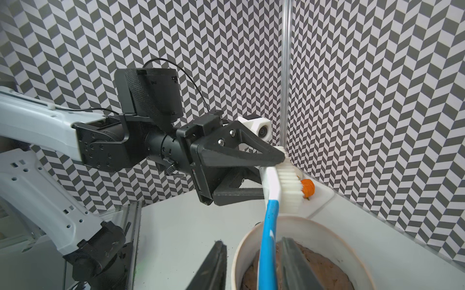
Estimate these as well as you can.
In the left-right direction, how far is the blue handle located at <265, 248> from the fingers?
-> Right: 6 millimeters.
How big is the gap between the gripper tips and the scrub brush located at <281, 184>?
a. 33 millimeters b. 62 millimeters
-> b. 62 millimeters
